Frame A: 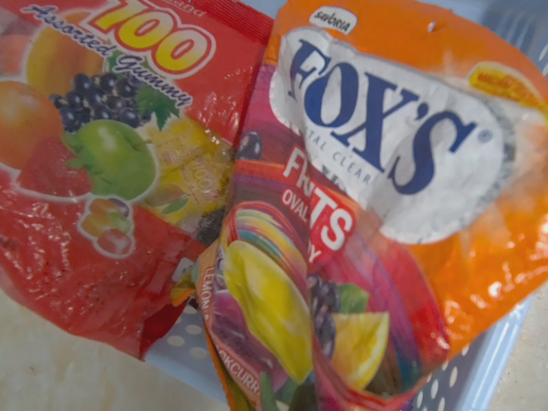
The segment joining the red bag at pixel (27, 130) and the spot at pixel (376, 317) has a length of 16 cm.
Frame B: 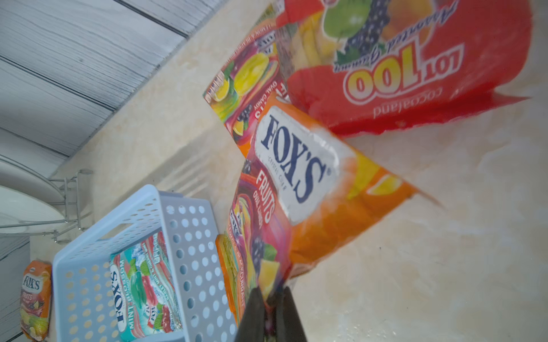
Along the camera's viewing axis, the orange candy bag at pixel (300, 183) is 8 cm out.
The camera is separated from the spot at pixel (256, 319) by 7 cm.
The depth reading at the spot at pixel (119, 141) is 38 cm.
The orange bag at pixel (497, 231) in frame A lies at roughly 5 cm from the camera.
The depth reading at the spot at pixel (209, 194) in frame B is 26 cm.
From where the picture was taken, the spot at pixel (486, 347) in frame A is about 12 cm away.
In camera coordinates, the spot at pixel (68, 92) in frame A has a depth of 15 cm.
